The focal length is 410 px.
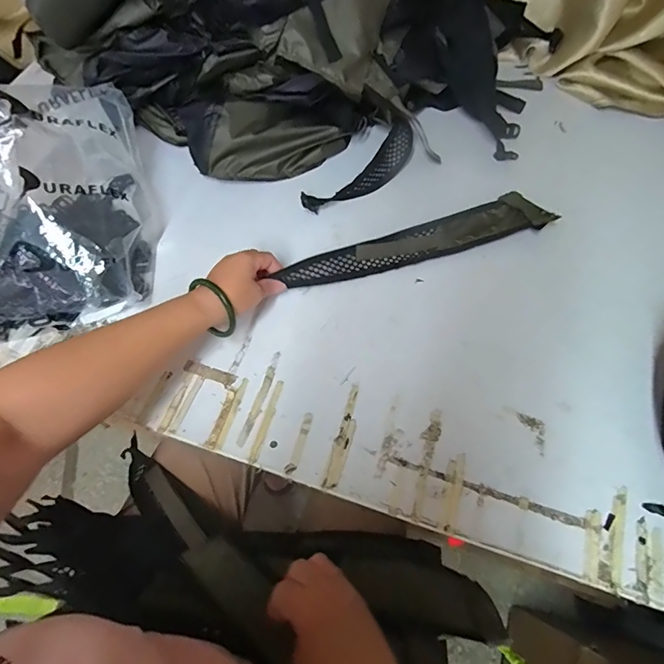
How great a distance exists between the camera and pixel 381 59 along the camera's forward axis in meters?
0.603

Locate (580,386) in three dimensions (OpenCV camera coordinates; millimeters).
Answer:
(293, 65, 489)

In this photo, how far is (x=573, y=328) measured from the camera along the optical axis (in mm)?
518

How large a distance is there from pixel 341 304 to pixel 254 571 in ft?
1.060

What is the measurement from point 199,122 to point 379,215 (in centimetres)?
29.2

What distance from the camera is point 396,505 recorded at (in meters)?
0.445

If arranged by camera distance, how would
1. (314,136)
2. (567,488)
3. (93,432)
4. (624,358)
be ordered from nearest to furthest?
(567,488) → (624,358) → (314,136) → (93,432)

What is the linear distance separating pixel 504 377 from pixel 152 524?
1.472 ft

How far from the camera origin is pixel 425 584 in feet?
1.468

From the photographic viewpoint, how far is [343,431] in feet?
1.582

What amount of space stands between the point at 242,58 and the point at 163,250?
29.9cm

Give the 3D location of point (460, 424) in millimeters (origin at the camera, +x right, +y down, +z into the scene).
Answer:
(150, 107, 483)

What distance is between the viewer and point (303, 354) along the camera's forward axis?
20.62 inches

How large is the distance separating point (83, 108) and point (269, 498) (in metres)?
0.812

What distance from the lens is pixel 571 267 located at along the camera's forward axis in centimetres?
56.3

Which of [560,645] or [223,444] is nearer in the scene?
[223,444]

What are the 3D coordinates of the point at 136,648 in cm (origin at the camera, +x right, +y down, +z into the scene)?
(-13.0, 21.1, 27.6)

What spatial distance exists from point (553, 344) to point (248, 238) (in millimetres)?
435

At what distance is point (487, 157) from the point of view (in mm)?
654

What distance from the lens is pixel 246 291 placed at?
1.565ft

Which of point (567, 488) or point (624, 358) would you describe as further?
point (624, 358)

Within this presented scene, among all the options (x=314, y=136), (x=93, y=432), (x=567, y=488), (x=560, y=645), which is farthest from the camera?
(x=93, y=432)

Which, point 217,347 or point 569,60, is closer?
point 217,347
